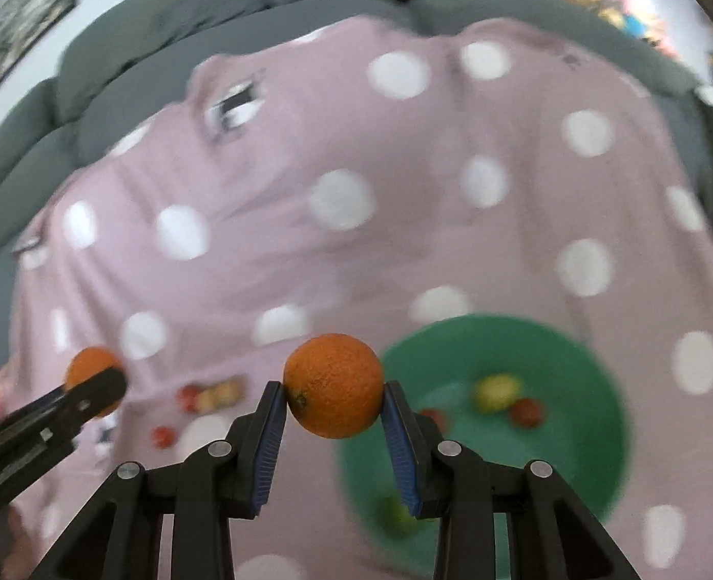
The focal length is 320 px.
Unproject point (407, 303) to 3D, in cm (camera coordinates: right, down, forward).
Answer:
(6.6, 1.7, 40.3)

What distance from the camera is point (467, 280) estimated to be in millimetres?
392

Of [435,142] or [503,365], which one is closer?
[503,365]

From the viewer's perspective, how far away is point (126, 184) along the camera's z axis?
0.321 meters

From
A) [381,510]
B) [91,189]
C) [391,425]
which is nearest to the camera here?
[391,425]

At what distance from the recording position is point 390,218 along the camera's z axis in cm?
37.8

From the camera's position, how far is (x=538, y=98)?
0.327m

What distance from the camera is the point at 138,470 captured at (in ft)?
0.186

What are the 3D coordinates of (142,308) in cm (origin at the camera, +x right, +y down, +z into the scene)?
(-30.2, 2.3, 37.2)

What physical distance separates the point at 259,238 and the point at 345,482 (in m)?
0.285

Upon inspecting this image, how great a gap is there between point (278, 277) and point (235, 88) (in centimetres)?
25.7

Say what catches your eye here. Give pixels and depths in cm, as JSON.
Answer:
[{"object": "yellow-green fruit", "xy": [497, 392], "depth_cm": 24.2}, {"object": "green plate", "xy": [586, 366], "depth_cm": 19.5}]

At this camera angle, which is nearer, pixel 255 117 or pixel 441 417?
pixel 441 417

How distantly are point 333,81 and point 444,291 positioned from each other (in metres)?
0.296

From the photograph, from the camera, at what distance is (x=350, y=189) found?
1.157 feet

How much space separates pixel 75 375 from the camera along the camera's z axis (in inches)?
4.75

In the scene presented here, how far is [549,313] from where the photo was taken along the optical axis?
33.1 cm

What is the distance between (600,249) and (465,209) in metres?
0.189
